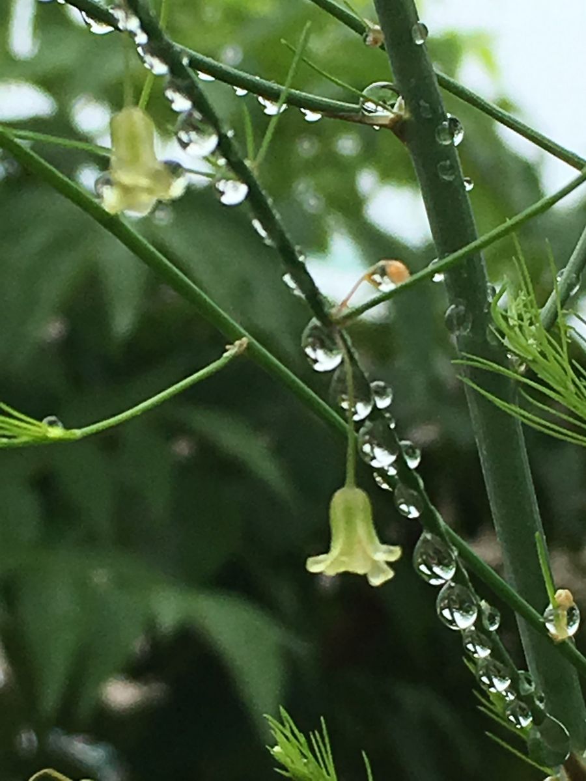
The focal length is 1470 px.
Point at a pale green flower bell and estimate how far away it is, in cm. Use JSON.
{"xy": [137, 167], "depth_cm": 8.2}
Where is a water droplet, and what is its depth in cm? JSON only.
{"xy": [359, 392], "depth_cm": 8.7}
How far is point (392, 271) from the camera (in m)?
0.099
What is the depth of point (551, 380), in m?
0.088
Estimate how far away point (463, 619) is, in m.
0.090
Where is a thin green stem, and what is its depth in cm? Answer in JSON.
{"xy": [165, 393], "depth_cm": 8.0}
